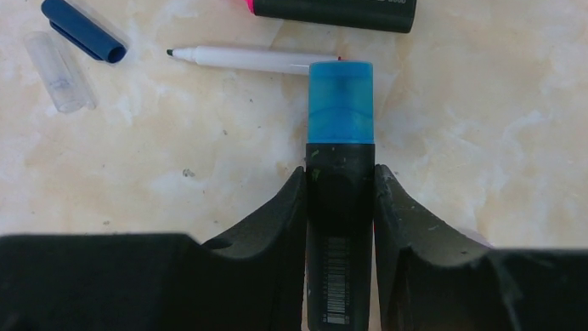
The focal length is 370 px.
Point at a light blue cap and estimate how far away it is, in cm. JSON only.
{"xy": [339, 79], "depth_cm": 14.0}
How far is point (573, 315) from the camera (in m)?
0.030
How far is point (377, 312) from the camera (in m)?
0.162
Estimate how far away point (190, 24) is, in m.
0.180
